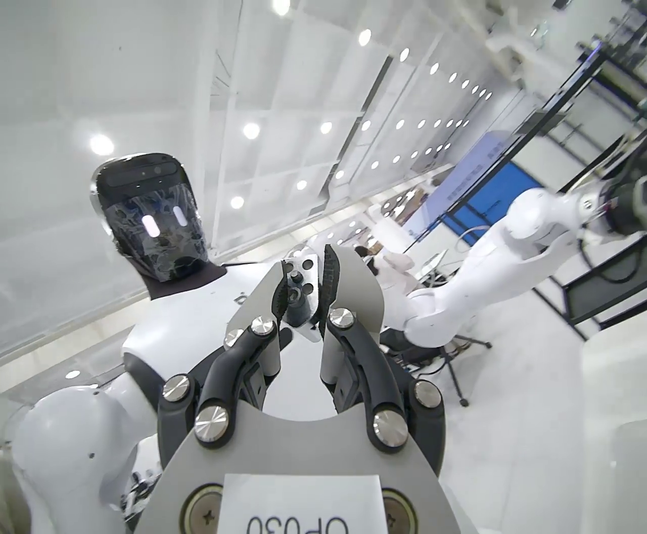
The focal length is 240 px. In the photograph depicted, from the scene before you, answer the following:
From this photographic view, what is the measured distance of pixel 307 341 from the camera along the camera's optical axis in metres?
0.363

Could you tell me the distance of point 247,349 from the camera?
0.080 metres

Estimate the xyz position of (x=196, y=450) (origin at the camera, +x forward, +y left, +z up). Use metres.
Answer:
(0.055, 0.026, -0.043)

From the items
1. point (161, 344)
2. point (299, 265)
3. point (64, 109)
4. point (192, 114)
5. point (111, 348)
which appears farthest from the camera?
point (111, 348)

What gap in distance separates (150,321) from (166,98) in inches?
105.15

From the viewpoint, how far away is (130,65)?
183.3 centimetres

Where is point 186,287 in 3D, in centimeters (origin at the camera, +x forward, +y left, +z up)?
(38.2, 19.6, -4.0)

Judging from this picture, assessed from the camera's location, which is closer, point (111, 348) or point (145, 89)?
point (145, 89)

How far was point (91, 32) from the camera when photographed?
5.049 ft

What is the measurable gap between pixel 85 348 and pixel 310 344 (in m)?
3.928

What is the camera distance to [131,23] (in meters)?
1.653

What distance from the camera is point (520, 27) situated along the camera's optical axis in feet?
10.385

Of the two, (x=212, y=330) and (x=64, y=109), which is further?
(x=64, y=109)

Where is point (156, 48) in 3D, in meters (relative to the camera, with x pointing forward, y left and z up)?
(1.860, 1.251, 1.758)

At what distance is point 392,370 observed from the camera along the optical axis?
76 mm

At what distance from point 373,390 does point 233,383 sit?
0.130 ft

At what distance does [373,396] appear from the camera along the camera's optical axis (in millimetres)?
64

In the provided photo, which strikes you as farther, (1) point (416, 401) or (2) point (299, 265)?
(2) point (299, 265)

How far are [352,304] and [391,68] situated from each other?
4878 mm

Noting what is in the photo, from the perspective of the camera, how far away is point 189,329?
1.034 ft

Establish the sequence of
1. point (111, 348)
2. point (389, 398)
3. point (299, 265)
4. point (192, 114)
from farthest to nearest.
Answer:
point (111, 348), point (192, 114), point (299, 265), point (389, 398)

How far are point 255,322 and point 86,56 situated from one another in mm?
2718
